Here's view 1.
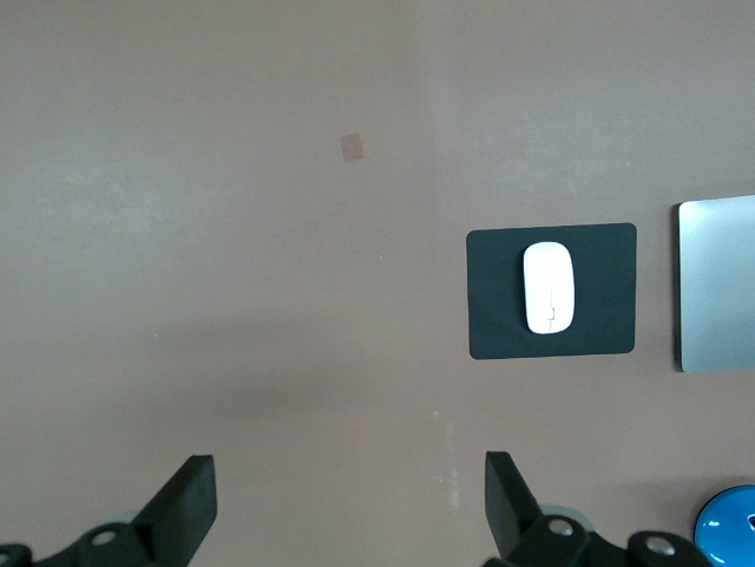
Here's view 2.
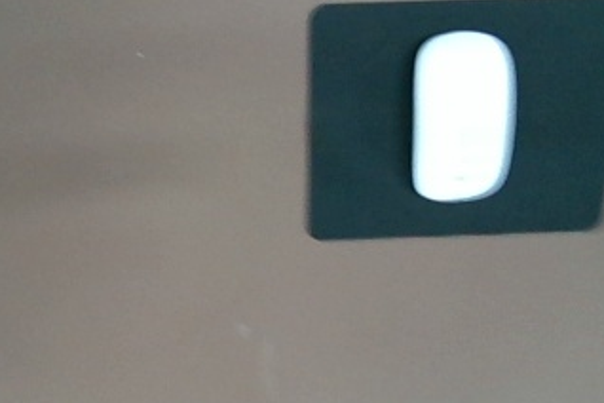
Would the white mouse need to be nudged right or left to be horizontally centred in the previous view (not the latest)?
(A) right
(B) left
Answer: (B)
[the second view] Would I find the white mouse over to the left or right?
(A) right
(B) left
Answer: (A)
